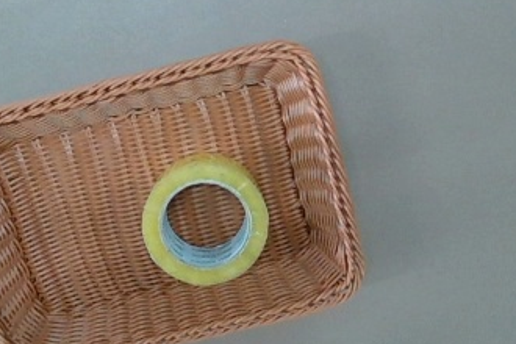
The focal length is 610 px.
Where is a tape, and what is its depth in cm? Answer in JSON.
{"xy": [196, 265], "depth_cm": 55.2}
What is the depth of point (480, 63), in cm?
57.6
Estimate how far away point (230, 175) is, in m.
0.532
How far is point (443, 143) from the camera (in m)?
0.587
